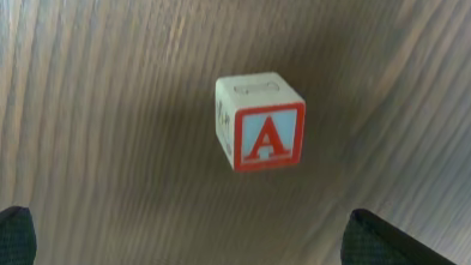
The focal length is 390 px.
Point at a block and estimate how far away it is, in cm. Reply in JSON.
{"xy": [260, 107], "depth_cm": 15.2}
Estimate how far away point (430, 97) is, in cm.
20.3
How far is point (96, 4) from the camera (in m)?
0.15
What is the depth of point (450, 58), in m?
0.19
